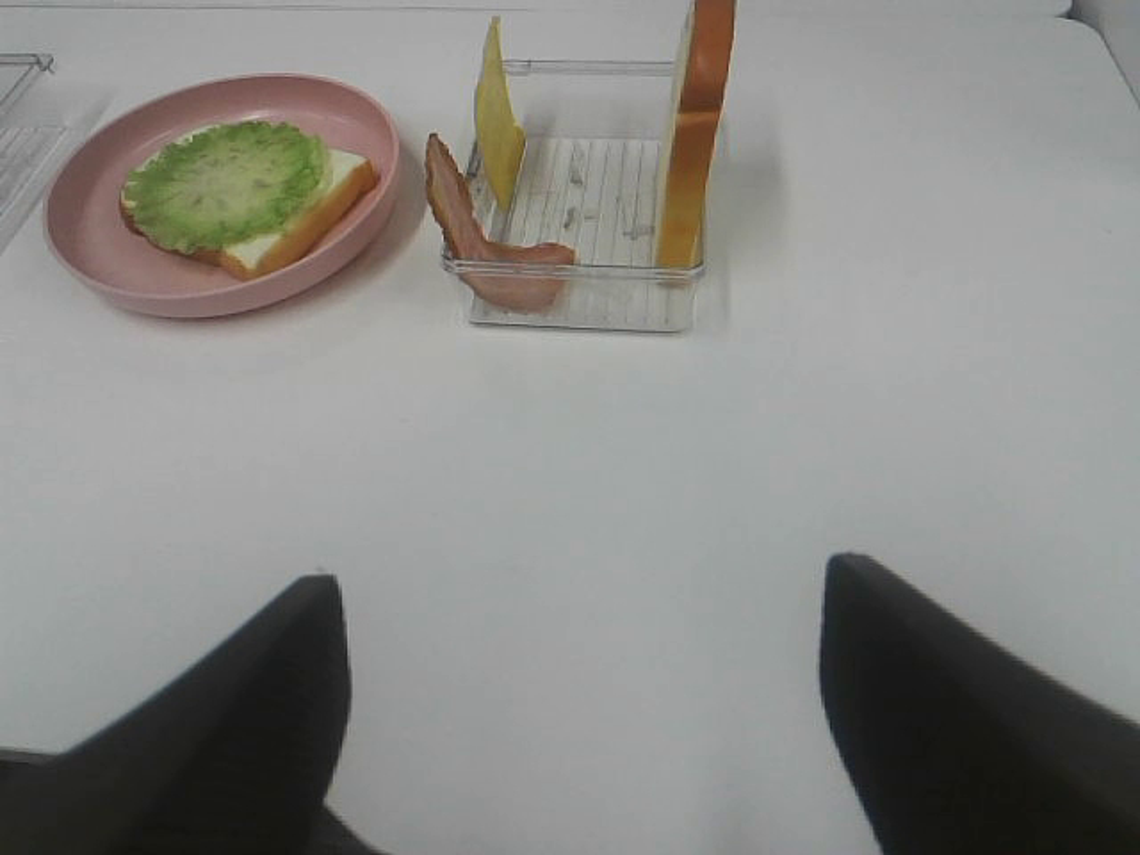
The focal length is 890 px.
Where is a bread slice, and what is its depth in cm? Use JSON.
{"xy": [246, 259], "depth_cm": 48.7}
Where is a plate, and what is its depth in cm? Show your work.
Location: (148, 280)
Edges: (48, 241), (398, 153)
Span in the image = sqrt((398 - 48)^2 + (241 - 153)^2) = 361 px
Actual span ≈ 20.0 cm
Depth = focal length * actual span / span in the image = 890 * 20.0 / 361 = 49.3 cm
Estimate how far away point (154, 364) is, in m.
0.473
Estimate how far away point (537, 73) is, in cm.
55.8
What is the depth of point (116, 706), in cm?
35.8
